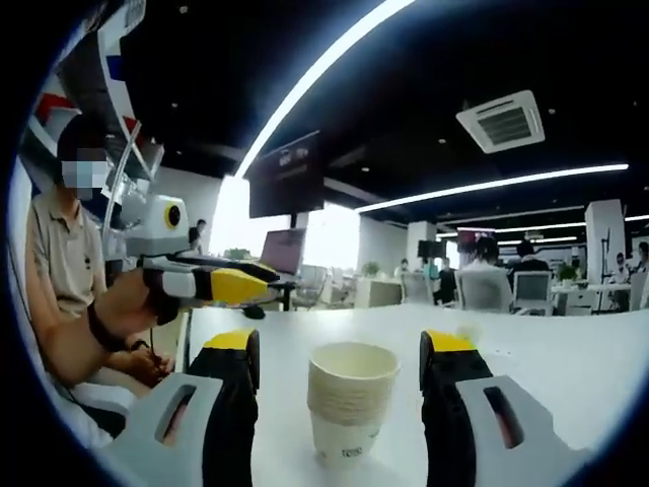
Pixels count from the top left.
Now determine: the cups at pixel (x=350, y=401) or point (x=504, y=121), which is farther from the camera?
point (x=504, y=121)
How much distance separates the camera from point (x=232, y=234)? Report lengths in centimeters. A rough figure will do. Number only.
455
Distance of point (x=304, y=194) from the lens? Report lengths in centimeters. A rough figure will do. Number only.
95
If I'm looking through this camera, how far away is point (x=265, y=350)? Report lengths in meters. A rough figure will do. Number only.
0.41
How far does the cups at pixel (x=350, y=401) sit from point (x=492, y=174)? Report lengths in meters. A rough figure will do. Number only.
4.22
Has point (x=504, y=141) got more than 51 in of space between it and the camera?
yes
